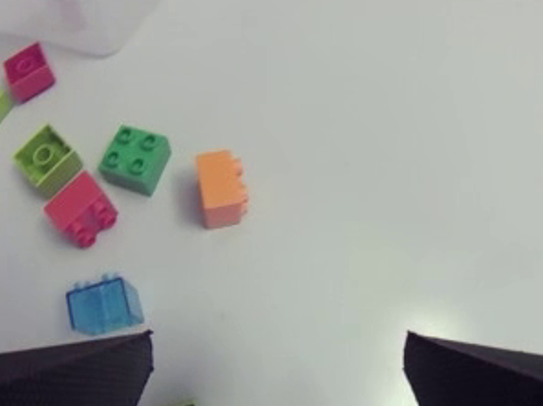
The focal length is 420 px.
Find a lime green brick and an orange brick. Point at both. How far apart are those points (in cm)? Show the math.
Lime green brick: pixel (46, 158), depth ≈ 22.3 cm
Orange brick: pixel (220, 169), depth ≈ 21.2 cm
Gap across the image ≈ 11.3 cm
Depth gap = 22.3 - 21.2 = 1.1 cm
Total distance = √(gap across the image² + depth gap²) = √(11.3² + 1.1²) = 11.4 cm
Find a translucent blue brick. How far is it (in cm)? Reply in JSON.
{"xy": [103, 302], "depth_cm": 18.6}
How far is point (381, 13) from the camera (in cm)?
30.7
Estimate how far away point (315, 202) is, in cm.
24.5
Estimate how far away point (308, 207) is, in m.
0.24
